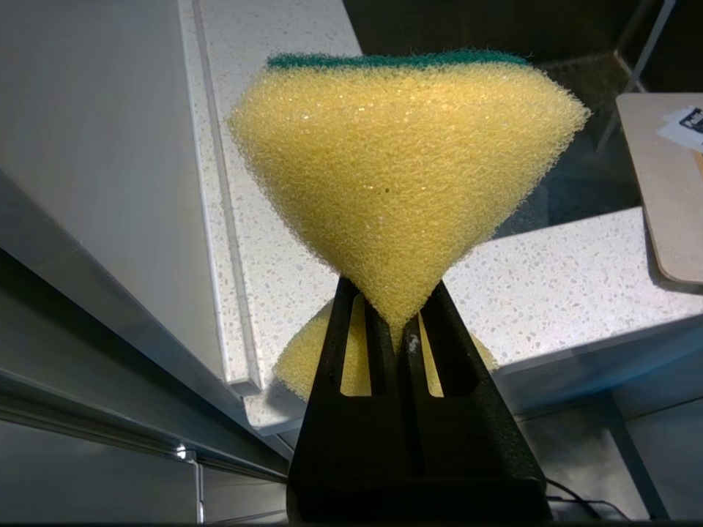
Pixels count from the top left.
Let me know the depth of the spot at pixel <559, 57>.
78.3 cm

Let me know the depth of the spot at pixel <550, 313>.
35.6 cm

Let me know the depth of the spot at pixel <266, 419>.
31.9 cm

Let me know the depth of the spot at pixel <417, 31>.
69.7 cm

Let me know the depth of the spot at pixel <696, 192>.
40.2 cm

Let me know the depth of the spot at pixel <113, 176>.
17.6 cm

